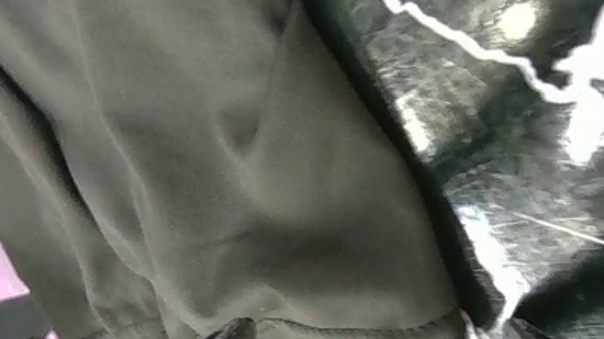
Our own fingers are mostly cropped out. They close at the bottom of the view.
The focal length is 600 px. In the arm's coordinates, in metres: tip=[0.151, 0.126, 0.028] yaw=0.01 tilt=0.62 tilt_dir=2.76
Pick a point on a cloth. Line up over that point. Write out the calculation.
Cloth: at (118, 82)
Spot straight below the gripper: (380, 326)
Gap right in the picture ≈ -0.080 m
Gap up in the picture ≈ 0.049 m
Picture right, in the arm's axes = (cos(yaw), sin(yaw)) = (cos(0.01), sin(0.01)) = (1.000, 0.010)
Picture up, in the arm's axes = (-sin(yaw), cos(yaw)) = (-0.010, 1.000)
Move = gap right × picture right + gap up × picture up = -0.080 × (1.000, 0.010) + 0.049 × (-0.010, 1.000) = (-0.080, 0.048) m
New position = tip + move = (0.151, 0.126) + (-0.080, 0.048) = (0.071, 0.174) m
Distance to move = √((-0.080)² + 0.048²) = 0.093 m
Lined up to begin with (within 0.02 m)? 0.093 ≥ 0.02, so no
